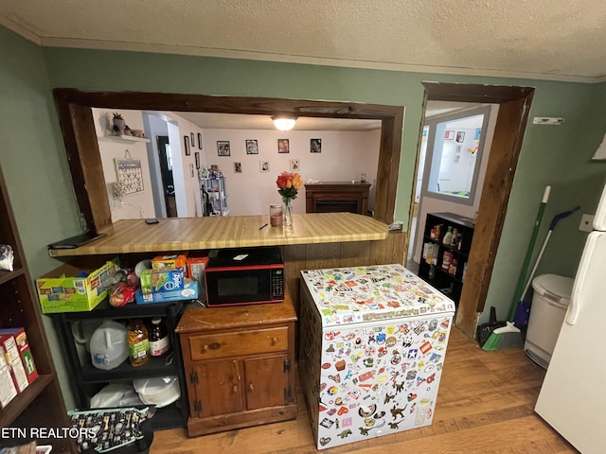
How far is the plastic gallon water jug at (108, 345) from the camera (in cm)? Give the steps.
Opposite edges: (108, 319), (108, 370)
Actual size: about 27.4 cm
Size in the image = 370 - 319 = 51 px
Focal length: about 260 px
Distance = focal length * actual size / size in the image = 260 * 27.4 / 51 = 139.7 cm
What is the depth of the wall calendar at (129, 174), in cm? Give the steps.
Opposite edges: (129, 158), (129, 194)
Actual size: about 29.7 cm
Size in the image = 194 - 158 = 36 px
Distance = focal length * actual size / size in the image = 260 * 29.7 / 36 = 214.5 cm
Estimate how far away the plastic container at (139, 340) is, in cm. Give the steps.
Opposite edges: (135, 319), (140, 366)
Actual size: about 25.6 cm
Size in the image = sqrt((140 - 135)^2 + (366 - 319)^2) = 47 px
Distance = focal length * actual size / size in the image = 260 * 25.6 / 47 = 141.6 cm
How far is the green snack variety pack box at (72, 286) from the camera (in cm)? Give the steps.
Opposite edges: (35, 279), (119, 268)
Actual size: about 39.9 cm
Size in the image = sqrt((119 - 35)^2 + (279 - 268)^2) = 85 px
Distance = focal length * actual size / size in the image = 260 * 39.9 / 85 = 122.0 cm
